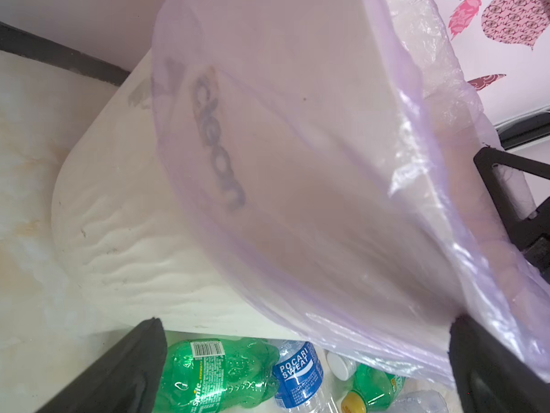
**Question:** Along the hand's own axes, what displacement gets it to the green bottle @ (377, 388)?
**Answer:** right 10.3 cm, down 36.2 cm and forward 18.3 cm

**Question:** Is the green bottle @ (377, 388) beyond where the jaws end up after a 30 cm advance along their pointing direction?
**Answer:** no

